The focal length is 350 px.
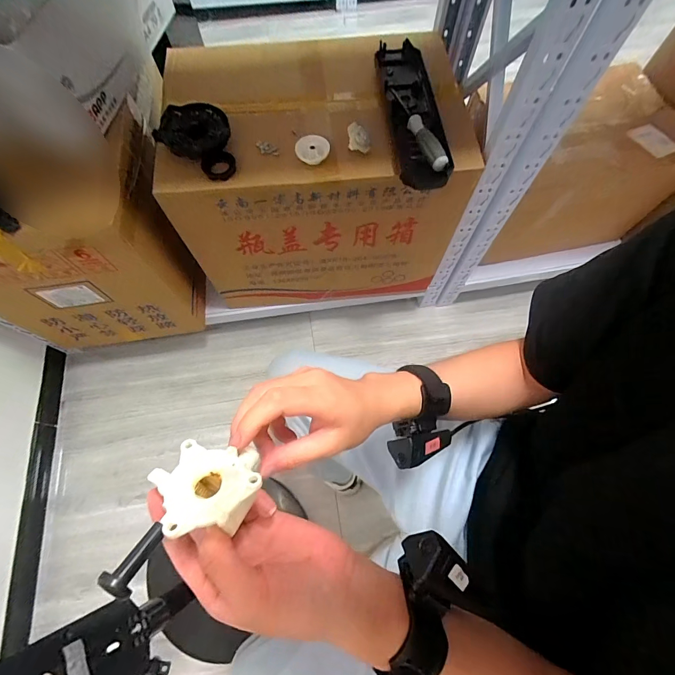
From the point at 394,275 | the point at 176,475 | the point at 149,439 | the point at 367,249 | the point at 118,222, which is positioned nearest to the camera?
the point at 176,475

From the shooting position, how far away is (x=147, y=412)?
1084 millimetres

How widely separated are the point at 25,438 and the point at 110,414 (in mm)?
202

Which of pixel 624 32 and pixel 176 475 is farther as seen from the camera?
pixel 624 32

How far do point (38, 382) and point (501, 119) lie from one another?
1.321 metres

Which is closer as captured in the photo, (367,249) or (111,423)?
(367,249)

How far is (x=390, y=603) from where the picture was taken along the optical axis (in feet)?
0.800

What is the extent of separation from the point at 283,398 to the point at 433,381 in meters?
0.176

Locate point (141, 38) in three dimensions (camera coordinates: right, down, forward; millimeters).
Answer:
(-412, -627, 742)

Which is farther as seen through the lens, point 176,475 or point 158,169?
point 158,169

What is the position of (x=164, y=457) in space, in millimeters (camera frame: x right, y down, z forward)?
(-500, 346, 1022)

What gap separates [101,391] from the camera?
1.114 metres

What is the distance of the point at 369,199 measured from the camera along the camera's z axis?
661mm

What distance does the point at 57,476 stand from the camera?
3.337 feet

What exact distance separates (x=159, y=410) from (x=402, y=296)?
818mm

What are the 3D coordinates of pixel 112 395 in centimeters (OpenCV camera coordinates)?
(-70.2, 18.1, 110.6)

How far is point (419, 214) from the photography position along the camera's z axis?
71.6 cm

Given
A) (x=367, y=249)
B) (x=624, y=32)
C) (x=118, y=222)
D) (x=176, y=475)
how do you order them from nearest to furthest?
1. (x=176, y=475)
2. (x=624, y=32)
3. (x=118, y=222)
4. (x=367, y=249)

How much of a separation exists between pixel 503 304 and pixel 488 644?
3.388ft

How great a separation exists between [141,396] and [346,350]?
2.155 feet

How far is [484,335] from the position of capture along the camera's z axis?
113.6 centimetres

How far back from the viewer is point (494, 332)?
113.9cm

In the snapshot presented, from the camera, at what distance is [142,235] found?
680mm
